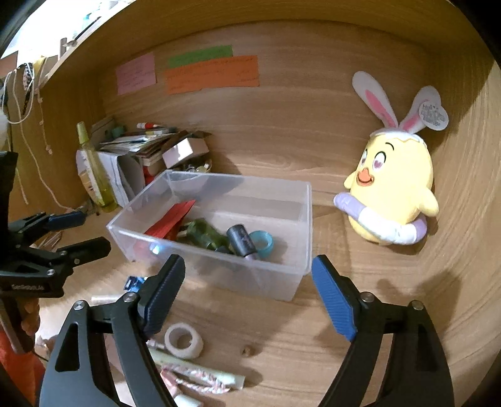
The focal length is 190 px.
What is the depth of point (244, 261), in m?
0.175
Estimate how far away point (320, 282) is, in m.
0.097
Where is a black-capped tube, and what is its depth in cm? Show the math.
Pixel: (242, 240)
Edges: (232, 248), (250, 239)
Apparent size = sqrt((250 - 232)^2 + (248 - 239)^2) = 20 px
True size: about 2.6 cm
Distance from the camera = focal length * true size / apparent size = 190 * 2.6 / 20 = 24.7 cm
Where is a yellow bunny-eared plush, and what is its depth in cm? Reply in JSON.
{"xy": [395, 190], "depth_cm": 19.2}
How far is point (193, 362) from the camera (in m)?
0.150
